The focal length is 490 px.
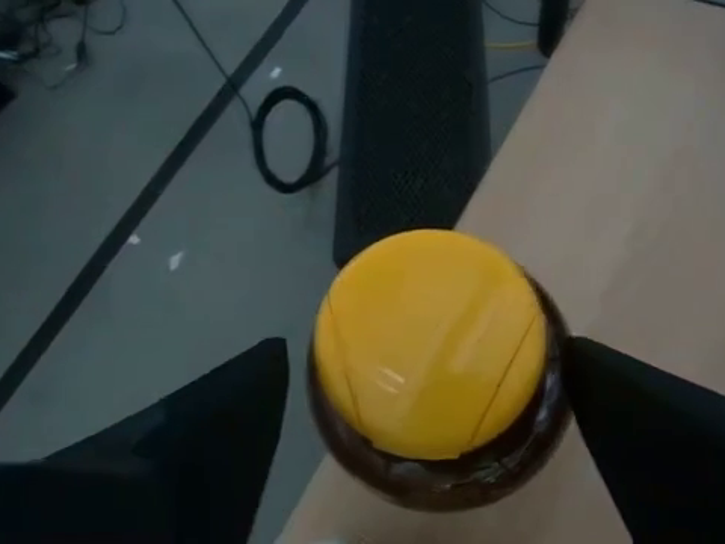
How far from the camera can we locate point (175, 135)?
1.663m

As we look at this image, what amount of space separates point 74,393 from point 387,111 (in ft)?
3.954

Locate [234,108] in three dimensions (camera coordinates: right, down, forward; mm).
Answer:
(-425, -548, 1653)

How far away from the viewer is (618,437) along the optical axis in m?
0.084

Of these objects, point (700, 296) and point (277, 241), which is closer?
point (700, 296)

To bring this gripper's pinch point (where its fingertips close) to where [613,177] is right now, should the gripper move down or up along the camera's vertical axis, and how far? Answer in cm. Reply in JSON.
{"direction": "up", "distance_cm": 6.7}

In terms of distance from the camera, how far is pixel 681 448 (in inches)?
2.68

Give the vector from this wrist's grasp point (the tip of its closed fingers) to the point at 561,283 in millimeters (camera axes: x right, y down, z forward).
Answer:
(79, -15, 117)

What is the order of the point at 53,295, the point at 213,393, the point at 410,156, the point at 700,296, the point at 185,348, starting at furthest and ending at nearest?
the point at 53,295 → the point at 185,348 → the point at 410,156 → the point at 700,296 → the point at 213,393

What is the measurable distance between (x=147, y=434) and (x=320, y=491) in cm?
16.9

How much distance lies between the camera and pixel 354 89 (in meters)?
0.847

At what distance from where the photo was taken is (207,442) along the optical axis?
2.76 inches

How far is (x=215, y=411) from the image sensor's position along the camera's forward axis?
0.073 m

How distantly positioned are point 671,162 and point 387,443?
0.761 feet

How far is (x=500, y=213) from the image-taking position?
0.803 ft

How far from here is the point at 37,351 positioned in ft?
4.856

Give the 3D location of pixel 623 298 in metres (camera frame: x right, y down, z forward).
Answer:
(0.119, 0.012, 0.218)

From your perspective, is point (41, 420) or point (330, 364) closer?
point (330, 364)

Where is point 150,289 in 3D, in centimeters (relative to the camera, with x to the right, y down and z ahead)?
(-62.7, 5.1, 147.2)

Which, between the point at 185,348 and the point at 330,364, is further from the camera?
the point at 185,348

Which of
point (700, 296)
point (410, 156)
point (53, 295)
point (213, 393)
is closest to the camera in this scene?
point (213, 393)

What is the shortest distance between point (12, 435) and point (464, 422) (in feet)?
5.626

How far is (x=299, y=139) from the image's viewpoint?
4.831 ft

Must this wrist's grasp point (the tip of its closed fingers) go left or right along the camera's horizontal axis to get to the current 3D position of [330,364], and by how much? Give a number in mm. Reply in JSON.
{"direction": "left", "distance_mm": 20}

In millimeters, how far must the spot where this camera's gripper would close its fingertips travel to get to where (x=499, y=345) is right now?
32

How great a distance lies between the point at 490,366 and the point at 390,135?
29.97 inches

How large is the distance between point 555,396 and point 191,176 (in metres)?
1.640
